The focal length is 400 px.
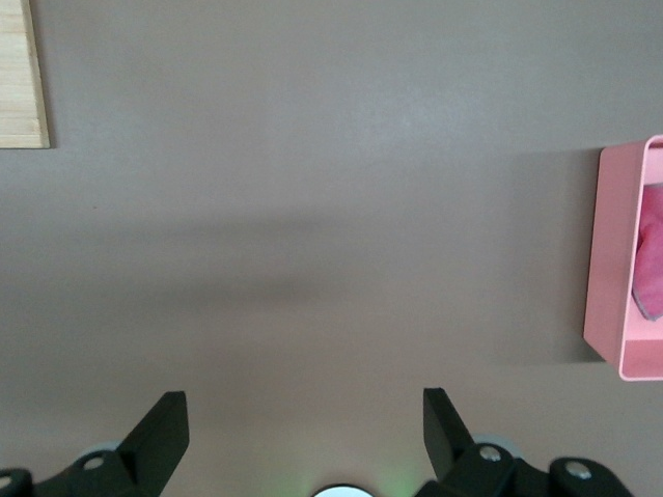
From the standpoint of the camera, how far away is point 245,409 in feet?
2.236

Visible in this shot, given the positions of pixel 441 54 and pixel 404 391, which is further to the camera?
pixel 404 391

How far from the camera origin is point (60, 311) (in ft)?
2.146

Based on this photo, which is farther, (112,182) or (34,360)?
(34,360)

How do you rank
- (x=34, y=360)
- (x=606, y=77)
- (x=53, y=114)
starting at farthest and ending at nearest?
1. (x=34, y=360)
2. (x=53, y=114)
3. (x=606, y=77)

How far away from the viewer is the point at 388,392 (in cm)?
66.4

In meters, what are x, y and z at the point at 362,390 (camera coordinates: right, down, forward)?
(0.052, 0.236, 0.665)

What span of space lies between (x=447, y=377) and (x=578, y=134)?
417 millimetres

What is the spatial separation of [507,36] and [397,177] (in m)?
0.239

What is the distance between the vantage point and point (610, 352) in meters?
0.554

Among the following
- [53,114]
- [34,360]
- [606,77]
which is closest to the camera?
[606,77]

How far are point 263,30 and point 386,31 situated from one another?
0.170m

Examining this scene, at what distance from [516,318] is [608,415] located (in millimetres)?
240

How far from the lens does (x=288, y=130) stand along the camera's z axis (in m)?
0.581

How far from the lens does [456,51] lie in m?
0.550

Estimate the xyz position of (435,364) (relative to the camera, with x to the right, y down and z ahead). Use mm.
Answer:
(169, 189, 650)

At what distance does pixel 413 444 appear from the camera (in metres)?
0.683

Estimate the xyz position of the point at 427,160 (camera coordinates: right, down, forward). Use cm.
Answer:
(14.0, -12.8, 58.2)

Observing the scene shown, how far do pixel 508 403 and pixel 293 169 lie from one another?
0.516m

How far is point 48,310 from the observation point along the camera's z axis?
654 millimetres

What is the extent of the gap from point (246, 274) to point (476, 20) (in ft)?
1.608

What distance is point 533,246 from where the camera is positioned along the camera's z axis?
0.603 metres

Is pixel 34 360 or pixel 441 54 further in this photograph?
pixel 34 360
